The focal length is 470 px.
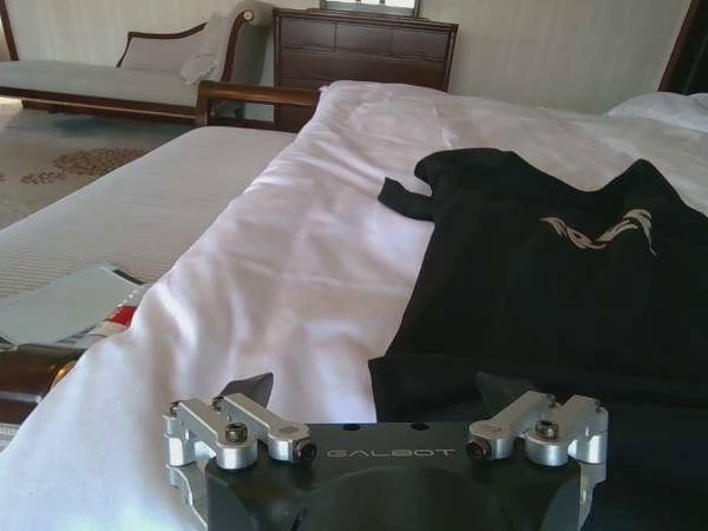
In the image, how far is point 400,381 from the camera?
0.259 meters

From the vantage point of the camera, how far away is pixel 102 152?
2.784m

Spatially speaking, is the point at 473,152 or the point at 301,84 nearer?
the point at 473,152

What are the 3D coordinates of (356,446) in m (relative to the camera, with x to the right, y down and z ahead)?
(0.001, 0.053, 0.134)

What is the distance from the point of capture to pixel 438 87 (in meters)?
3.031

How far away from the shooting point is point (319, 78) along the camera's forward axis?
3053 mm

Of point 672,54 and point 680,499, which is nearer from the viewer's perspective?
point 680,499

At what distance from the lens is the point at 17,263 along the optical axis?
27.27 inches

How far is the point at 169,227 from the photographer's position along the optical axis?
0.867 metres

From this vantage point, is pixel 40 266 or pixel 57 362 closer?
pixel 57 362

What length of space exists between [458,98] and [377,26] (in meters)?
1.715

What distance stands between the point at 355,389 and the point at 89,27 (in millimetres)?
4153

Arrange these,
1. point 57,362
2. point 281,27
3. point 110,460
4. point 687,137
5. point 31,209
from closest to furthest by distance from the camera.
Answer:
point 110,460
point 57,362
point 687,137
point 31,209
point 281,27

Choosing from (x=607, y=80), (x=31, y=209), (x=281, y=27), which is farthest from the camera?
(x=607, y=80)

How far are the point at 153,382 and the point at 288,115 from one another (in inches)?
122.78

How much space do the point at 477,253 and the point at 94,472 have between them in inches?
12.25

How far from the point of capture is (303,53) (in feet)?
9.836

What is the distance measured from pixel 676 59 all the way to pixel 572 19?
2.444 feet

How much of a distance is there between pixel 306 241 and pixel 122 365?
21.6 centimetres

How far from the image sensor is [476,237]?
41.5 centimetres

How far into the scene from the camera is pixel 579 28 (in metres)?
3.246

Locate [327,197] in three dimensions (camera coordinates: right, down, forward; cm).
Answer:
(-3.1, -8.0, 55.3)

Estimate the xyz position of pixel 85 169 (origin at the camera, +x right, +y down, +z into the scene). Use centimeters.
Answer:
(-145.0, -52.0, 250.0)
